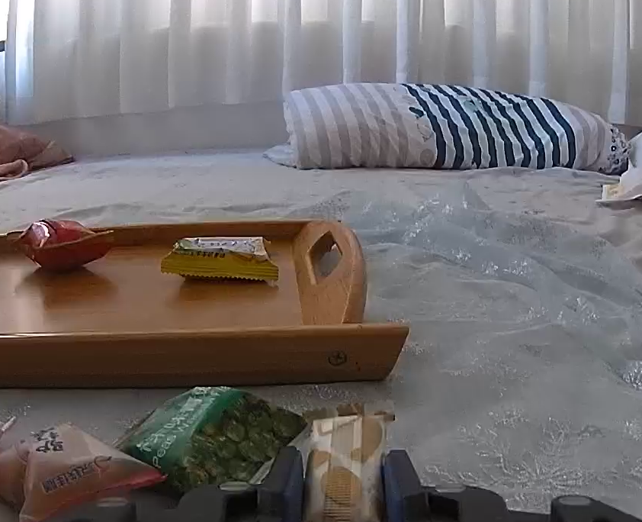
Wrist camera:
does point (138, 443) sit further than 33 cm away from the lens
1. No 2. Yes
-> 1.
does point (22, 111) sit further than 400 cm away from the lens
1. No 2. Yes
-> 1.
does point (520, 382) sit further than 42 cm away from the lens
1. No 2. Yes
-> 1.
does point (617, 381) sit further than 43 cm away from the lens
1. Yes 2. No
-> 2.
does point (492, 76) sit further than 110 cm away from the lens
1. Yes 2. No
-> 1.
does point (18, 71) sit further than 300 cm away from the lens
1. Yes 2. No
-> 2.
